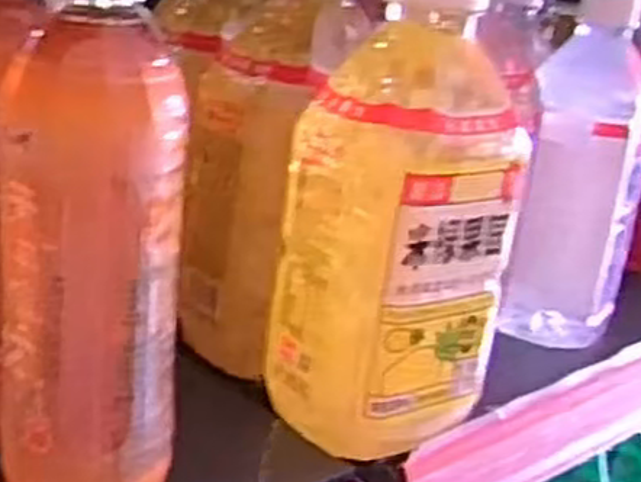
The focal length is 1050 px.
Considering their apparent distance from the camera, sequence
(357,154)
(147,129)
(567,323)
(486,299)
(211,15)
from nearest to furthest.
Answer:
1. (147,129)
2. (357,154)
3. (486,299)
4. (211,15)
5. (567,323)

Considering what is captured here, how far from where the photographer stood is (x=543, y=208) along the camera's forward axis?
1.950 feet

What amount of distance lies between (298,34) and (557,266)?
0.220 metres

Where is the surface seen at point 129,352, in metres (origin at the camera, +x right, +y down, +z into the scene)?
(-0.067, 0.039, 0.367)

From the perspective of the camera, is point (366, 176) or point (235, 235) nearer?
point (366, 176)

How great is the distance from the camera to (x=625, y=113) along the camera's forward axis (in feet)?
1.866

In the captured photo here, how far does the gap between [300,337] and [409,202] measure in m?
0.081

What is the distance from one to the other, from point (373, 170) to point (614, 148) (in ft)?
0.690

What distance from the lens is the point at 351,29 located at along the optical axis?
19.21 inches

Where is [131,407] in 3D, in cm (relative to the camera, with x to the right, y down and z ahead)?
(-6.8, 6.0, 37.4)

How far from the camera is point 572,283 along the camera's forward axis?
0.602 metres

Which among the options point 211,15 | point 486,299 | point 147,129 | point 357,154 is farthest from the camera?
point 211,15

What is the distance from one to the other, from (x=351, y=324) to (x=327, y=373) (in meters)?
0.027

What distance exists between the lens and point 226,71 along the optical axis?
48.3cm

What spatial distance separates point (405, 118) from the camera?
41.1 centimetres

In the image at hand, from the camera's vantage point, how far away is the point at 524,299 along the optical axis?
0.619 metres

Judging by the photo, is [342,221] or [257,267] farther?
[257,267]

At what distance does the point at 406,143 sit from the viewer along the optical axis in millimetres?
408

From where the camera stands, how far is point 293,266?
45.3cm

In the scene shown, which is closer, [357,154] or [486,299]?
[357,154]

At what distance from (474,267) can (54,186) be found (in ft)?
0.618

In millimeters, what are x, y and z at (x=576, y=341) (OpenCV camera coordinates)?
(146, 58, 607)
